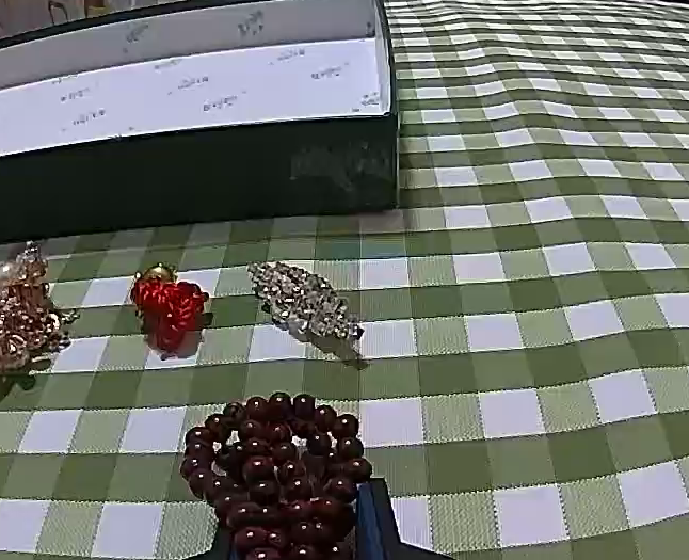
The scene depth at the point at column 214, row 379 is 16.7 cm.
The scene depth at the point at column 142, row 102 is 32.9 cm.
The scene depth at the point at column 307, row 14 is 37.7 cm.
The scene depth at the point at column 111, row 381 is 16.8 cm.
